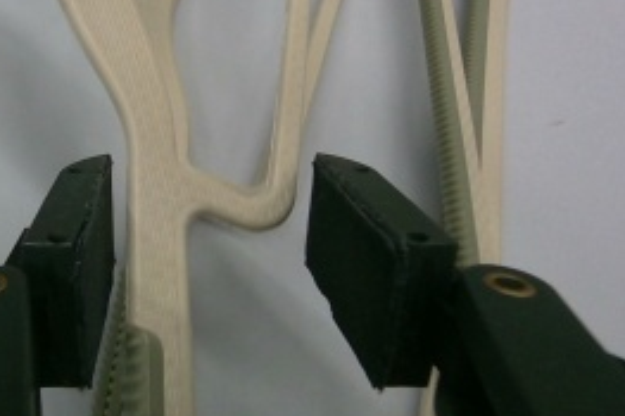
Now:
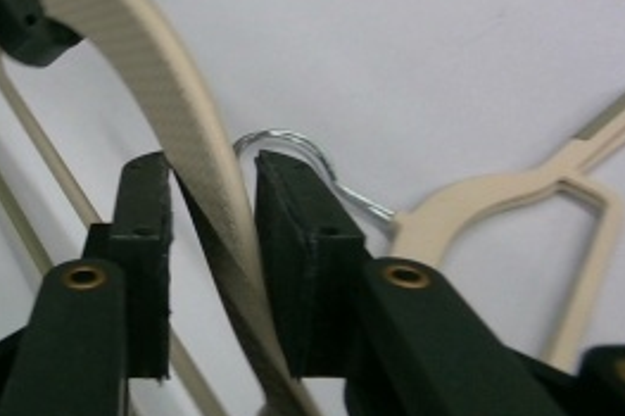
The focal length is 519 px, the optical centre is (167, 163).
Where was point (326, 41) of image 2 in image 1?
out of view
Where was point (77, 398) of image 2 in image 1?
on the gripper
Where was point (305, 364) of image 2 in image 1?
on the gripper
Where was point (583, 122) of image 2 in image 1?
out of view
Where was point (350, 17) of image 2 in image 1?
out of view
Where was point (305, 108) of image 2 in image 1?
out of view
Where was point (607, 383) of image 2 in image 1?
on the gripper
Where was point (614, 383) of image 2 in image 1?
on the gripper
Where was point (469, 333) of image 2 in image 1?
on the gripper
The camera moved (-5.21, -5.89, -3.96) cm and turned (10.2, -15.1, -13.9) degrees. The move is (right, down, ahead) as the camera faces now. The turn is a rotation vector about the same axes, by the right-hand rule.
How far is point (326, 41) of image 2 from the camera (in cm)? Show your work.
Same point in image 1: out of view, so can't triangulate
Depth by eye ≈ 31.1 cm
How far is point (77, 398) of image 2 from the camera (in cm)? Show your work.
Same point in image 1: it moves with the camera, so can't triangulate
Depth by eye ≈ 5.0 cm
